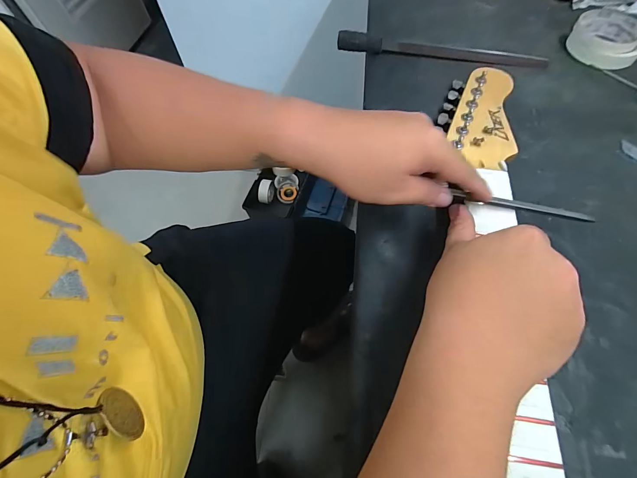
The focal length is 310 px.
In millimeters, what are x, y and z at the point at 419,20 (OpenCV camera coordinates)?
(158, -340, 485)

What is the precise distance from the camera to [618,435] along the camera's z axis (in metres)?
0.236

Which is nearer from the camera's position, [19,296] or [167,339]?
[19,296]

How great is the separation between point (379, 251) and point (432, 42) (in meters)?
0.351

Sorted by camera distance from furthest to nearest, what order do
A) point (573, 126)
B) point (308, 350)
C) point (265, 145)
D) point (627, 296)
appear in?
point (308, 350)
point (573, 126)
point (627, 296)
point (265, 145)

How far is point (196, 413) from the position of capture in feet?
1.191

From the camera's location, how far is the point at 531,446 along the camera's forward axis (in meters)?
0.208

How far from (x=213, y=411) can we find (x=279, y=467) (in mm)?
498

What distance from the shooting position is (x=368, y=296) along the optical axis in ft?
0.988

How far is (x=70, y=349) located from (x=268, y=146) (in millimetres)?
196

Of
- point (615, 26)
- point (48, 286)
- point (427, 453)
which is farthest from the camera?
point (615, 26)

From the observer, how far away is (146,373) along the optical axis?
276 millimetres

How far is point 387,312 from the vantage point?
287 mm

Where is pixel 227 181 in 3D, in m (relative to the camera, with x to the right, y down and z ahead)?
(-0.366, -0.233, 1.257)

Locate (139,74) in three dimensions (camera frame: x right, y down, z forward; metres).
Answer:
(-0.155, -0.143, 0.271)

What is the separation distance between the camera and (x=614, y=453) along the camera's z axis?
0.758 ft

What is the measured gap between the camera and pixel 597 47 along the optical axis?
431 millimetres

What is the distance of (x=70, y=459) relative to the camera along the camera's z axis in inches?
7.68

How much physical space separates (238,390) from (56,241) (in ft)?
1.308

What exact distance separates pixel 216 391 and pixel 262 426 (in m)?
0.501

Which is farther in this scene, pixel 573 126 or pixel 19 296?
pixel 573 126

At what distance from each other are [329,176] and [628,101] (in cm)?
44.8
